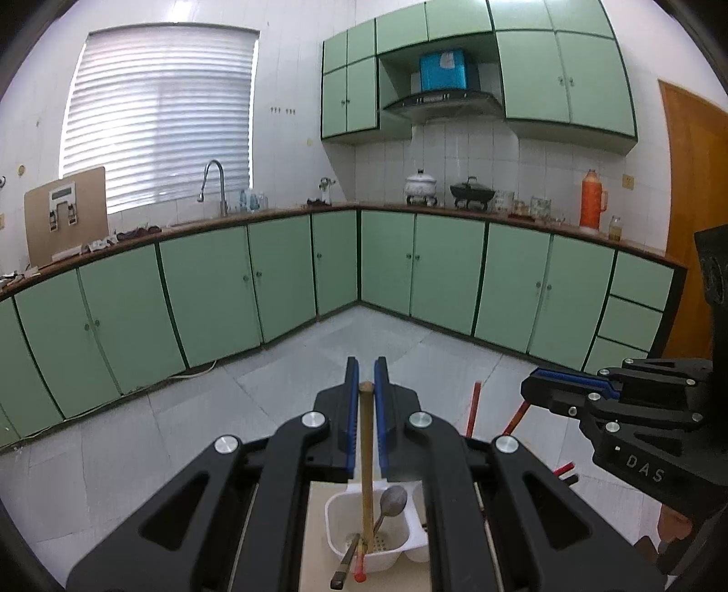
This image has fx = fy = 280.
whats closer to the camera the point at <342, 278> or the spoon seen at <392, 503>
Weighing the point at <342, 278> against the spoon seen at <392, 503> for camera distance, the nearer is the spoon seen at <392, 503>.
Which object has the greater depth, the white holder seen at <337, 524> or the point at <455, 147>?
Ranking the white holder seen at <337, 524> and the point at <455, 147> by depth, the farther comes out as the point at <455, 147>.
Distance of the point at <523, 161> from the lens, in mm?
The z-distance from the camera to the point at <523, 161> is 1536 mm.
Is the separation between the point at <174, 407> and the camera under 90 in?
yes
